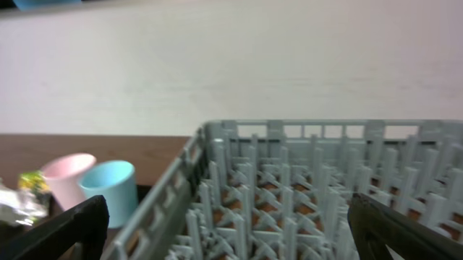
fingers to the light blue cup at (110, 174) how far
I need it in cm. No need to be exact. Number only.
35
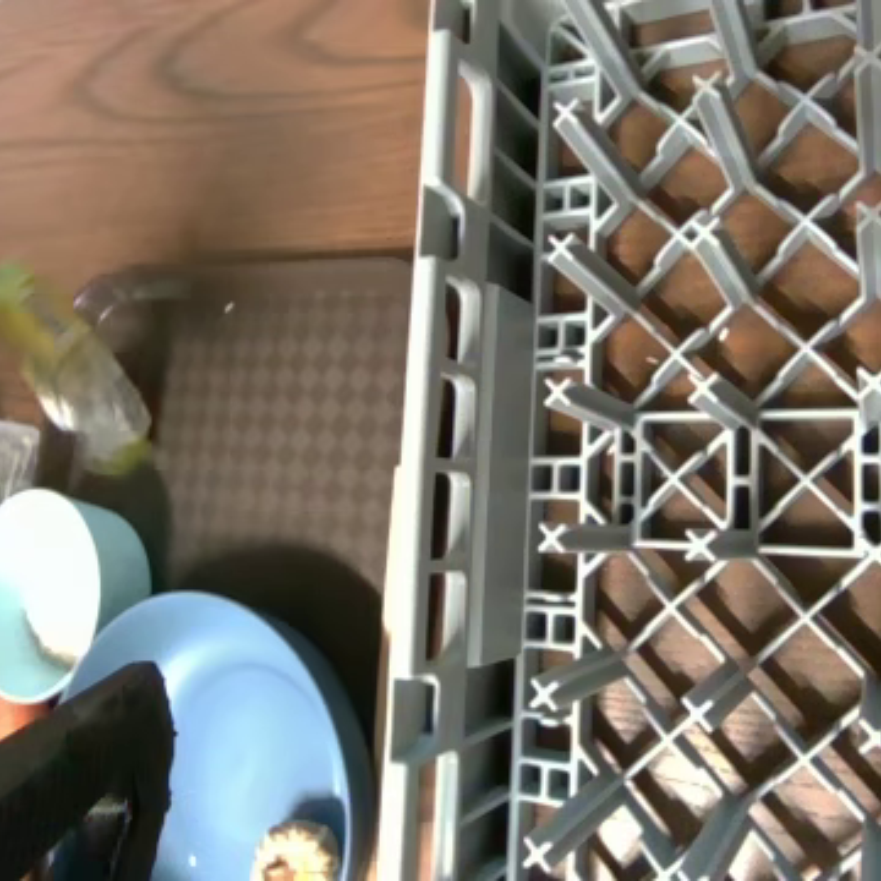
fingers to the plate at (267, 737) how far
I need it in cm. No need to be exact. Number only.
38
